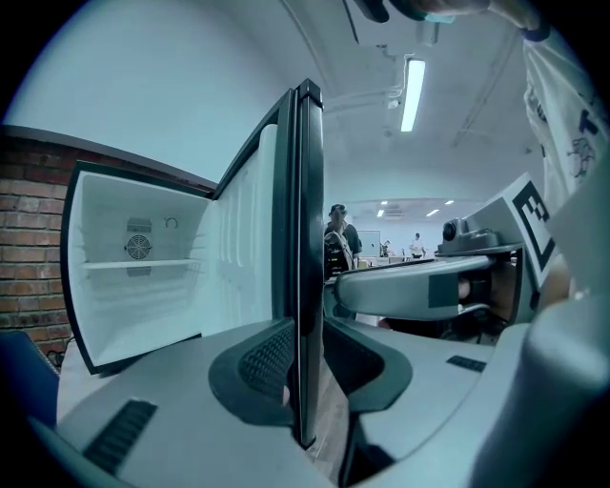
### From the camera, how far is the surface at 387,155?
A. 5.27 metres
B. 2.45 metres
B. 2.45 metres

### From the camera, how far is the surface at 247,120?
A. 0.22 metres
B. 0.43 metres
C. 0.11 metres
D. 0.85 metres
D. 0.85 metres

### From the camera, how far is the surface at 426,189?
A. 3.44 metres
B. 2.25 metres
B. 2.25 metres

### From the camera, how far is the surface at 338,189?
A. 1.05 metres
B. 2.93 metres
C. 0.63 metres
D. 1.75 metres
B. 2.93 metres

### From the camera, how far is the surface at 196,174?
A. 0.33 metres
B. 1.09 metres
C. 0.60 metres
C. 0.60 metres

